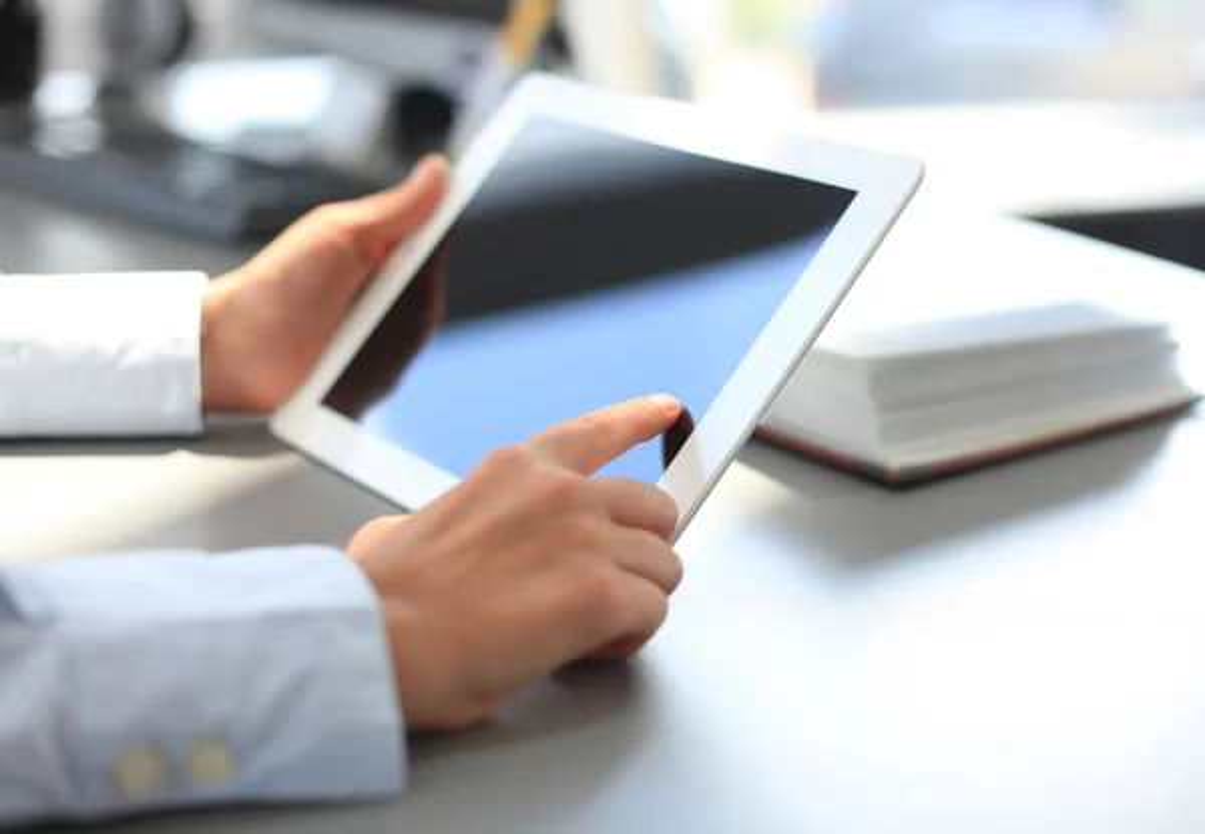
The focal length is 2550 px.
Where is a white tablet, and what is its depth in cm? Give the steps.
Location: (597, 292)
Edges: (272, 425), (910, 159)
Apparent size = sqrt((910 - 272)^2 + (425 - 159)^2) = 691 px
True size: about 26.5 cm
Depth = focal length * true size / apparent size = 2550 * 26.5 / 691 = 97.8 cm
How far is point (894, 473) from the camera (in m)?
0.982
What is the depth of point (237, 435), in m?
1.053
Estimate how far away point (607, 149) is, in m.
1.015
